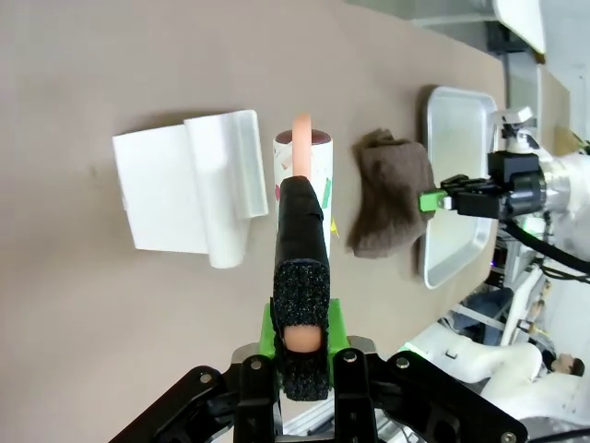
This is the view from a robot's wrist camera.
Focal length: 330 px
(1) Estimate the camera's range to the roller near (304, 185). Give it in cm. Roughly is fine.
Solution: 17
(2) Please compute the straight-line distance between the roller near (304, 185) and the stand near (184, 190). Give it in cm. Roughly is fine.
Solution: 12
(3) how far away is the stand near (184, 190) from the camera in this shot
Give it in cm. Roughly is fine.
Solution: 24
(4) Looking at this photo, is the point at (525, 307) or the point at (284, 27) farther from where the picture was taken?
Solution: point at (525, 307)
(5) Estimate the camera's range to the point at (432, 149). Give it in cm. Roughly is fine.
Solution: 52
(6) The point at (318, 104) and the point at (47, 125): which one is nearer to the camera?
Solution: point at (47, 125)
(7) Where along the depth axis is the point at (220, 247), counting from the camera? Give it in cm. Roughly is fine.
Solution: 23
(8) Looking at this photo, what's the depth of the point at (76, 359)? Give it in cm. Roughly is fine.
Solution: 26
